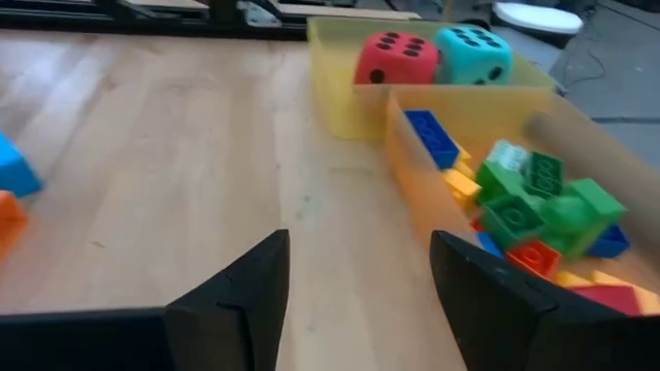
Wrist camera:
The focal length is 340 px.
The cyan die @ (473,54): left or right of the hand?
right
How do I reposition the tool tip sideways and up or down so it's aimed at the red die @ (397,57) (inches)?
2.1 in right / 2.4 in up
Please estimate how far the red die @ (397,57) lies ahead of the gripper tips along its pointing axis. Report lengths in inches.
approximately 10.2 in
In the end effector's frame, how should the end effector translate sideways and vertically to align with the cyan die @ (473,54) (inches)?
5.6 in right / 2.5 in up
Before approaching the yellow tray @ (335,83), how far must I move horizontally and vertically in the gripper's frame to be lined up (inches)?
0.3 in left / 1.4 in up
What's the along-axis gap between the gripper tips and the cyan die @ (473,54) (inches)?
approximately 11.6 in
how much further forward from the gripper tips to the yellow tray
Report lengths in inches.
approximately 9.4 in
